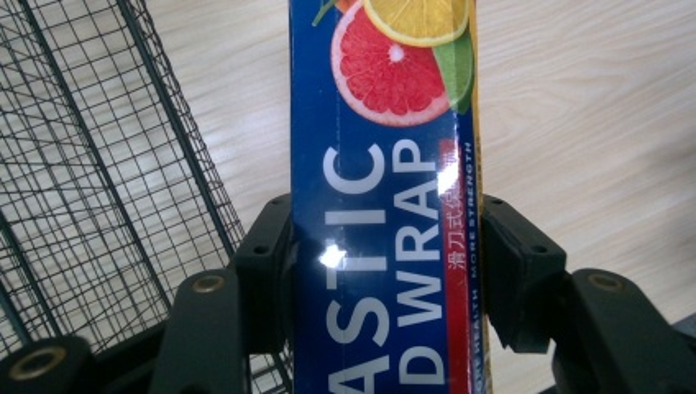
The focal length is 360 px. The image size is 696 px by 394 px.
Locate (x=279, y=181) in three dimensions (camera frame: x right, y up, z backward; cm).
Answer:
(-5.1, 1.1, -27.4)

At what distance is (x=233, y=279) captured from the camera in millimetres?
68

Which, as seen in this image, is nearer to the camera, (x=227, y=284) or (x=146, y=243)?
(x=227, y=284)

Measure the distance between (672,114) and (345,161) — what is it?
404mm

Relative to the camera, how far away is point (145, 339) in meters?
0.06

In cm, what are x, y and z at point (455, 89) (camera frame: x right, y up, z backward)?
(2.5, 2.5, -8.2)

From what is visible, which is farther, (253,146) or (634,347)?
(253,146)

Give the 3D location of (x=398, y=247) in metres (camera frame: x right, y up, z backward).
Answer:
(0.012, -0.012, -0.081)

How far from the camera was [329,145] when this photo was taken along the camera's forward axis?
8.4 cm

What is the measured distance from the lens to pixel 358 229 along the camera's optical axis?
3.23 inches

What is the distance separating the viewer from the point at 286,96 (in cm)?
27.2

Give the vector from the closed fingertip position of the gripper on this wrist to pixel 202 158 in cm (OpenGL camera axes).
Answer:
(-11.7, 3.5, -15.1)

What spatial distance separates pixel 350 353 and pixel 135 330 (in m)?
0.25

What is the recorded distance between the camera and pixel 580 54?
31.5 cm

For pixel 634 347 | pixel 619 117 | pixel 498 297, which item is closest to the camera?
pixel 634 347

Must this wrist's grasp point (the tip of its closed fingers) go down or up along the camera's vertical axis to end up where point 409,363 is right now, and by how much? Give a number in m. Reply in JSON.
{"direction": "down", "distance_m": 0.031}

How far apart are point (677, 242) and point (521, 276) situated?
1.299 feet

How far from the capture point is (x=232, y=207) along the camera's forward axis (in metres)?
0.27

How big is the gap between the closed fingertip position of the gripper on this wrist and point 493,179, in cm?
22.5

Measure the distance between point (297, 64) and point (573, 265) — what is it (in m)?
0.34

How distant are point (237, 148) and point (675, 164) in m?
0.40

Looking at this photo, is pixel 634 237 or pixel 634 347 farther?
pixel 634 237

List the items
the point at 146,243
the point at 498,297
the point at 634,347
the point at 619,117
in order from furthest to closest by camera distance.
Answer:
the point at 619,117 > the point at 146,243 > the point at 498,297 > the point at 634,347

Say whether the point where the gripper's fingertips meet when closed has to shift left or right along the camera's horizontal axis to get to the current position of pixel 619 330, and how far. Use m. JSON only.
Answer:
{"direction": "right", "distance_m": 0.031}

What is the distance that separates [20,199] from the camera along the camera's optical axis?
0.24 metres

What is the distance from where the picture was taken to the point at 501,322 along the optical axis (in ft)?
0.26

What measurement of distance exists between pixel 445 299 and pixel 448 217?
18 mm
